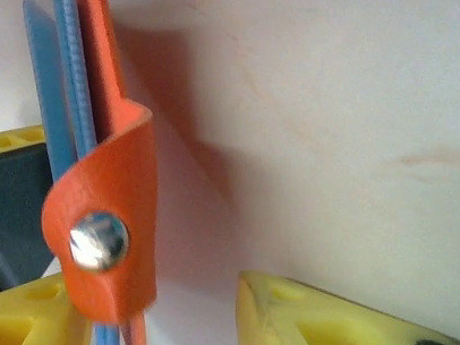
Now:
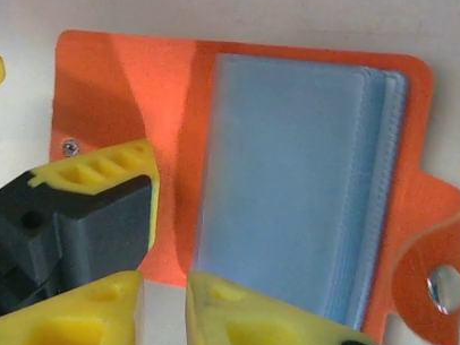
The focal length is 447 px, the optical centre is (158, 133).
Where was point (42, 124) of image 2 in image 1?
hidden
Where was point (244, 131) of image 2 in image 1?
hidden
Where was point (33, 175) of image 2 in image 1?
moved
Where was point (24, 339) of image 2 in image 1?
on the gripper
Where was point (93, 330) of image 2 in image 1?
on the gripper
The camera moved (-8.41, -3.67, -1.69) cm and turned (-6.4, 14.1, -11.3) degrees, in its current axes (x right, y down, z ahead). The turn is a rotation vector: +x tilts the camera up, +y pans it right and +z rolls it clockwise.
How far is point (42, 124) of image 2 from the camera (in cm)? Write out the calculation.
Same point in image 1: hidden, so can't triangulate
Depth ≈ 28.5 cm
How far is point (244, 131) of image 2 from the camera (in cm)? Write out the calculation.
Same point in image 1: hidden, so can't triangulate
Depth ≈ 15.8 cm
